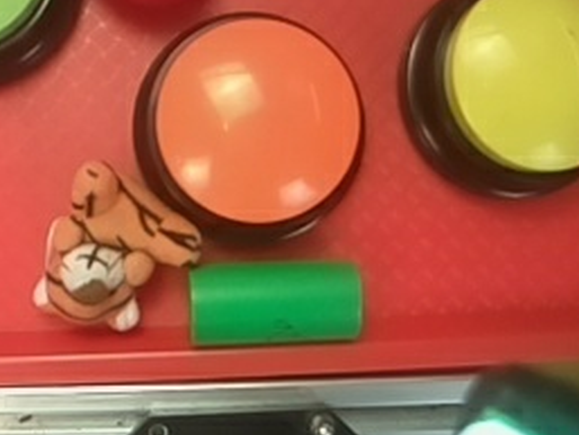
**Question:** Need depth of point [449, 267] from the camera. [centimetres] Number only.
**Answer:** 30.7

**Question:** Let me know the depth of point [88, 102]. [centimetres] Number only.
**Answer:** 28.5

**Question:** depth of point [82, 352]
[centimetres] Number only.
**Answer:** 27.2

